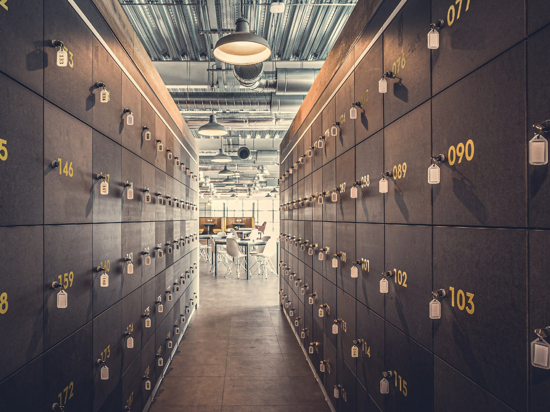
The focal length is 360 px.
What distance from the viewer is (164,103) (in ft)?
10.3

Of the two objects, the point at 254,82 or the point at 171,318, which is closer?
the point at 171,318

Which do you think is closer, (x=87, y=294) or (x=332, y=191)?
(x=87, y=294)

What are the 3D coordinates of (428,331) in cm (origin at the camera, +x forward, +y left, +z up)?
(135, -55, -46)

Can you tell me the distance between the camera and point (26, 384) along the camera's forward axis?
1092 mm

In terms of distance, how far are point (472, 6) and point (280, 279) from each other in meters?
5.03

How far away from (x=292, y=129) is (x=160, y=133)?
193 centimetres

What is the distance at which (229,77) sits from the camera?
4.80 meters

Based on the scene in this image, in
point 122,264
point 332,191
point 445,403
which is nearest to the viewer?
point 445,403

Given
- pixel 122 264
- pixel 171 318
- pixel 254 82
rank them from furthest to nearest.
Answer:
pixel 254 82 > pixel 171 318 > pixel 122 264

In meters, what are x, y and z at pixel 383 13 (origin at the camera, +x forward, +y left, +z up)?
(1.76, -0.50, 0.90)

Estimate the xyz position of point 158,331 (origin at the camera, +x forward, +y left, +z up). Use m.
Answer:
(2.91, 0.98, -1.06)

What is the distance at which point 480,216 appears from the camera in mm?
1073

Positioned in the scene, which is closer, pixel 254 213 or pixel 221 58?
pixel 221 58

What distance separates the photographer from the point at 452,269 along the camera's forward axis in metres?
1.22

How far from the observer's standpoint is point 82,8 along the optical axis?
1.52m

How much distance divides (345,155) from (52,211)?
1.69 meters

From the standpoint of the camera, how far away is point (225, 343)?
4.08 m

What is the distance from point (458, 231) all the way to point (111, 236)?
1591 mm

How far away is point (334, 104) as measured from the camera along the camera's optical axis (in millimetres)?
2555

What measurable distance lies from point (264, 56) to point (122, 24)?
43.9 inches

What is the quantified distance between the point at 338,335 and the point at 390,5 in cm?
199

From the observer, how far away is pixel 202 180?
42.6 ft
